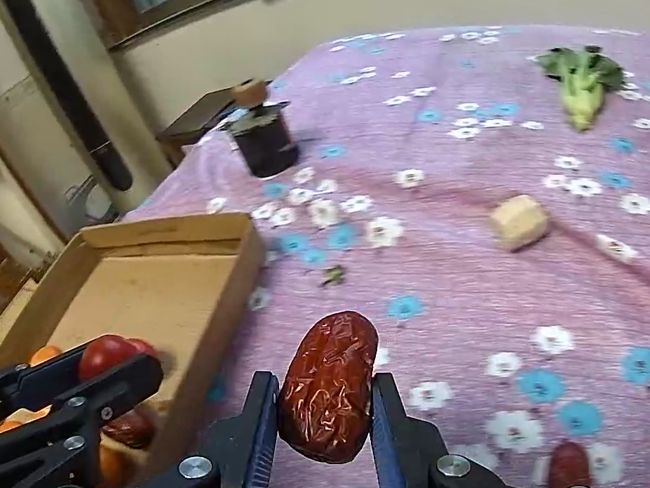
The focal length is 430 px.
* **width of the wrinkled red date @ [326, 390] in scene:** 2.3cm.
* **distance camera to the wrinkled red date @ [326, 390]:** 10.9cm.
